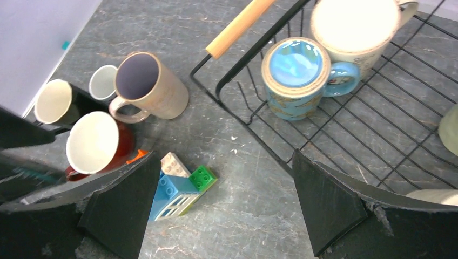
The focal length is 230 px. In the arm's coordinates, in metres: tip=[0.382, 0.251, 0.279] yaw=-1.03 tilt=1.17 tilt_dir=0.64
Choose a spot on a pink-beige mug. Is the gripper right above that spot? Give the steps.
Pink-beige mug: pixel (137, 75)
Spot straight below the gripper: (263, 180)
Error right in the picture ≈ -0.203 m
Error up in the picture ≈ 0.179 m
Picture right, in the arm's axes = (cos(yaw), sin(yaw)) = (cos(-1.03), sin(-1.03)) = (0.515, -0.857)
Picture up, in the arm's axes = (-sin(yaw), cos(yaw)) = (0.857, 0.515)
Move = error right × picture right + error up × picture up = -0.203 × (0.515, -0.857) + 0.179 × (0.857, 0.515) = (0.049, 0.266) m
Goal = tip + move = (0.382, 0.251) + (0.049, 0.266) = (0.431, 0.517) m
Length of the move = √(0.049² + 0.266²) = 0.270 m
Lined up (within 0.02 m)? 0.270 ≥ 0.02, so no
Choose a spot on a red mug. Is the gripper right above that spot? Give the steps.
Red mug: pixel (100, 143)
Spot straight below the gripper: (263, 180)
Error right in the picture ≈ -0.319 m
Error up in the picture ≈ 0.076 m
Picture right, in the arm's axes = (cos(yaw), sin(yaw)) = (cos(-1.03), sin(-1.03)) = (0.515, -0.857)
Picture up, in the arm's axes = (-sin(yaw), cos(yaw)) = (0.857, 0.515)
Move = error right × picture right + error up × picture up = -0.319 × (0.515, -0.857) + 0.076 × (0.857, 0.515) = (-0.099, 0.313) m
Goal = tip + move = (0.382, 0.251) + (-0.099, 0.313) = (0.283, 0.564) m
Length of the move = √((-0.099)² + 0.313²) = 0.328 m
Lined up (within 0.02 m)? 0.328 ≥ 0.02, so no
